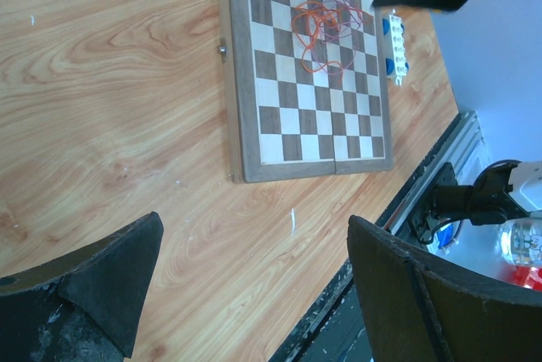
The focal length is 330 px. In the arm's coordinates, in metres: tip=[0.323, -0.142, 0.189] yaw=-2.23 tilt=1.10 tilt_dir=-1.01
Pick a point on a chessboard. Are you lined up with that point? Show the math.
Chessboard: pixel (309, 116)
Spot straight below the gripper: (141, 217)
Error right in the image ≈ 0.189 m
Error up in the image ≈ 0.125 m
Image right, in the arm's axes = (cos(yaw), sin(yaw)) = (cos(-2.23), sin(-2.23)) = (-0.612, -0.790)
Image up, in the arm's axes = (-sin(yaw), cos(yaw)) = (0.790, -0.612)
Move = error right * image right + error up * image up = 0.189 * (-0.612, -0.790) + 0.125 * (0.790, -0.612) = (-0.017, -0.226) m
New position = tip + move = (0.323, -0.142) + (-0.017, -0.226) = (0.306, -0.368) m
Distance to move = sqrt((-0.017)^2 + (-0.226)^2) = 0.227 m
Lined up (within 0.02 m)? 0.227 >= 0.02, so no
